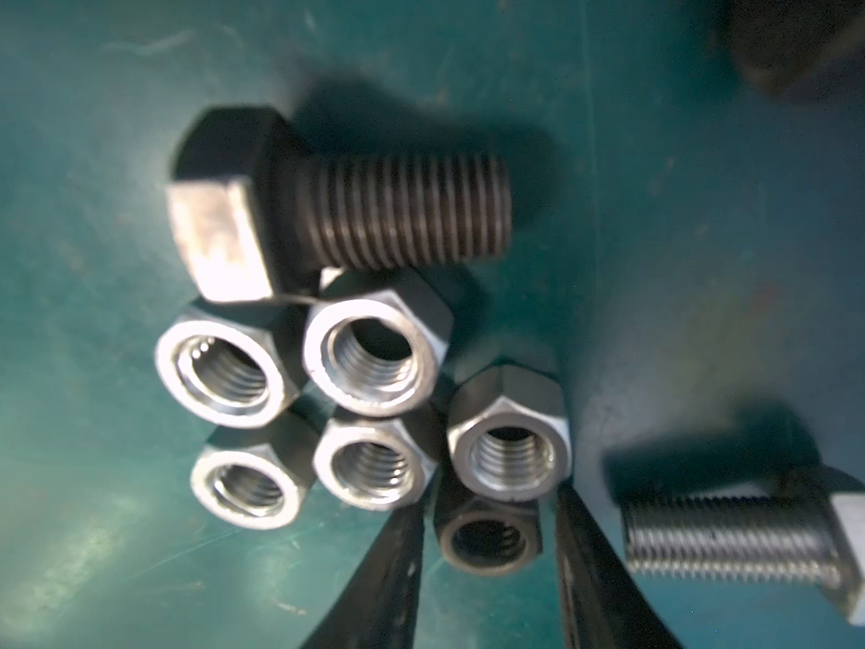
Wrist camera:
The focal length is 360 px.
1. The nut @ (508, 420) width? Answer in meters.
0.023 meters
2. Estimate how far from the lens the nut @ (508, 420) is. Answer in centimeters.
6.8 centimeters
